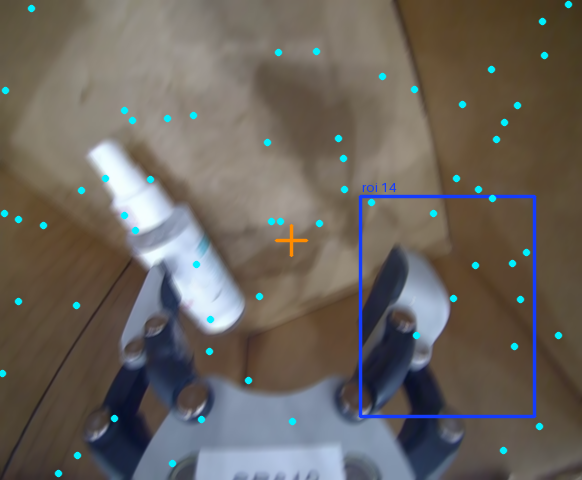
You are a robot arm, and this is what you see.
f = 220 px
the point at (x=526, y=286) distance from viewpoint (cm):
10.5
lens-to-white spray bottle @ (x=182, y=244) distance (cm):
12.2
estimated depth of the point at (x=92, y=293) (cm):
13.3
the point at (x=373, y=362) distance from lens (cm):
6.8
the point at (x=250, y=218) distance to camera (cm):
15.4
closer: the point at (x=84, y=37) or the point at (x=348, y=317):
point at (x=84, y=37)
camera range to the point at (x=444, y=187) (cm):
14.2
